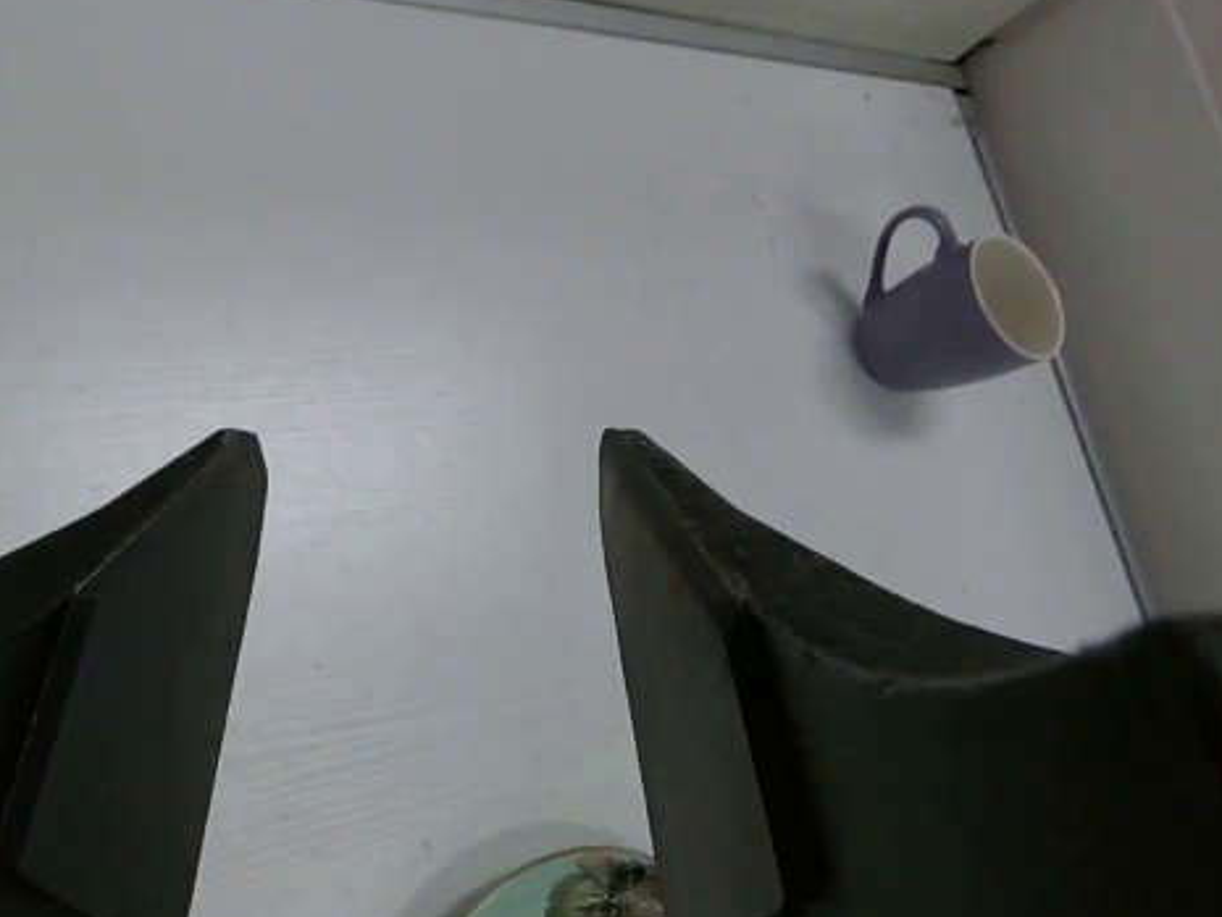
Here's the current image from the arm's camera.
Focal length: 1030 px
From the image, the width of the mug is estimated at 11.8 centimetres.
